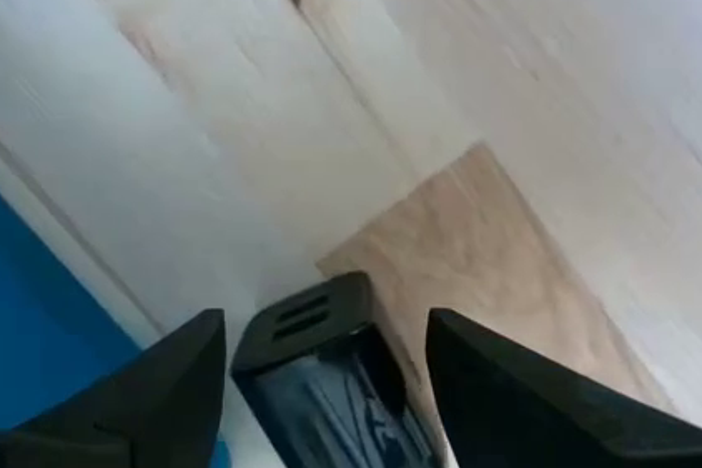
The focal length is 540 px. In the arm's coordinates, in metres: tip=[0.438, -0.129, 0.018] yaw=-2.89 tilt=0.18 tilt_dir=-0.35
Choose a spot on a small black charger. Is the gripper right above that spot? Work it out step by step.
Small black charger: pixel (331, 398)
Spot straight below the gripper: (332, 333)
Offset right in the picture ≈ 0.001 m
Offset up in the picture ≈ -0.008 m
Picture right, in the arm's axes = (cos(yaw), sin(yaw)) = (cos(-2.89), sin(-2.89)) = (-0.969, -0.249)
Picture up, in the arm's axes = (-sin(yaw), cos(yaw)) = (0.249, -0.969)
Move = offset right × picture right + offset up × picture up = 0.001 × (-0.969, -0.249) + (-0.008) × (0.249, -0.969) = (-0.003, 0.008) m
New position = tip + move = (0.438, -0.129) + (-0.003, 0.008) = (0.435, -0.121) m
Length of the move = √((-0.003)² + 0.008²) = 0.009 m
Lined up (within 0.02 m)? 0.009 < 0.02, so yes
